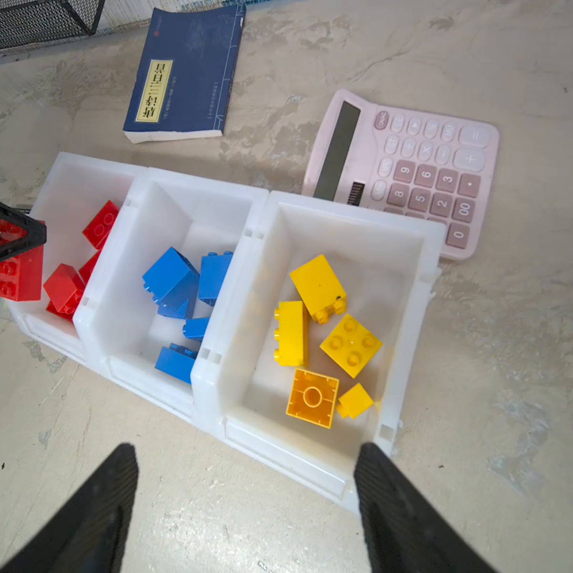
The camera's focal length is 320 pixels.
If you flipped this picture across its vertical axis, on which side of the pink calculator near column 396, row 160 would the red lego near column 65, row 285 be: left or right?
Right.

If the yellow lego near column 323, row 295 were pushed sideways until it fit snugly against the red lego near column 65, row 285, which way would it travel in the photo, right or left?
Left.

